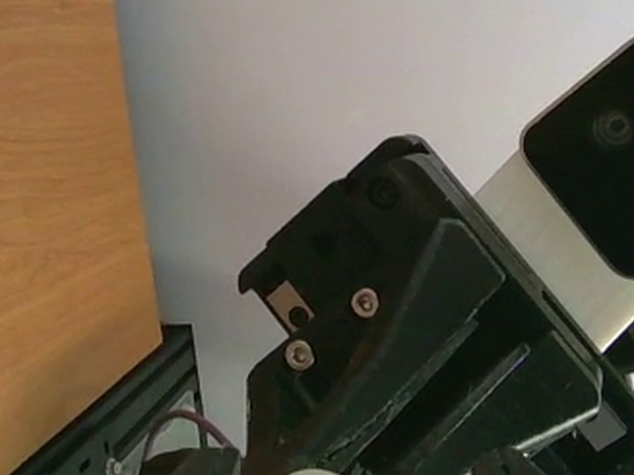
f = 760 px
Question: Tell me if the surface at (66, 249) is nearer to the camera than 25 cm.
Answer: No.

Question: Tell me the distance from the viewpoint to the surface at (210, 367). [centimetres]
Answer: Close to 82.8 cm.

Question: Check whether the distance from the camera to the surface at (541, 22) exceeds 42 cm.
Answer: Yes.

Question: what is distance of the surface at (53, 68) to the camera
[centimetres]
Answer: Maybe 58.9 cm.

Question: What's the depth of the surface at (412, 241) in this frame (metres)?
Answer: It's about 0.177 m away.

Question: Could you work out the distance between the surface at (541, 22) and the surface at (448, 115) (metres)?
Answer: My estimate is 0.123 m.

